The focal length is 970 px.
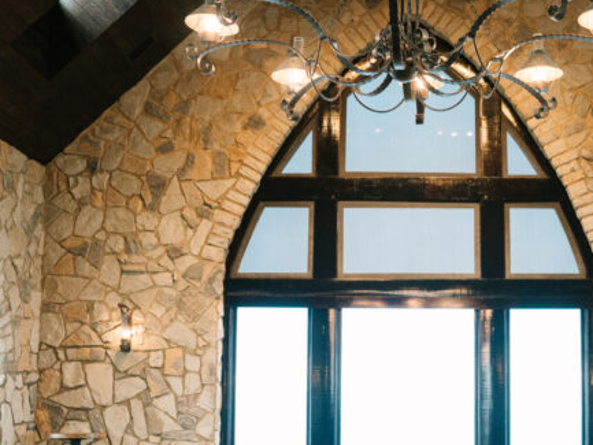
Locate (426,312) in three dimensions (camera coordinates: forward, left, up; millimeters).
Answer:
(8503, -1154, -800)

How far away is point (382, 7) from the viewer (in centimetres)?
852

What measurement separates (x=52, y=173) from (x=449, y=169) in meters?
3.39

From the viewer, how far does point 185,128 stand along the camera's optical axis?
8.45 m

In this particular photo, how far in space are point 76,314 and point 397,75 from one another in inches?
192

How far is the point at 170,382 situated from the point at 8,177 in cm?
204

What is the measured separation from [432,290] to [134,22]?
3.26 metres

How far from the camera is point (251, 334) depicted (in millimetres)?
8633

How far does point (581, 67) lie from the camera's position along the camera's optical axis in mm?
8180

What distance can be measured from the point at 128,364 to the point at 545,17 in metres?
4.55

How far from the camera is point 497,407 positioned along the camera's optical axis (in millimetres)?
8249

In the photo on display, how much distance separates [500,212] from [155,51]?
3.21 m

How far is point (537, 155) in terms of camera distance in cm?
854

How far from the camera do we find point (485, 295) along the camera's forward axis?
8.39 metres

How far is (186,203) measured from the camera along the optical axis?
834 centimetres

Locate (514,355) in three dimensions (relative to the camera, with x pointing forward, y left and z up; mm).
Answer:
(8337, -1918, -1166)

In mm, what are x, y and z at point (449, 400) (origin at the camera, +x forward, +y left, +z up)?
(8346, -1346, -1565)

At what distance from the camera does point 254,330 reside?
28.3ft
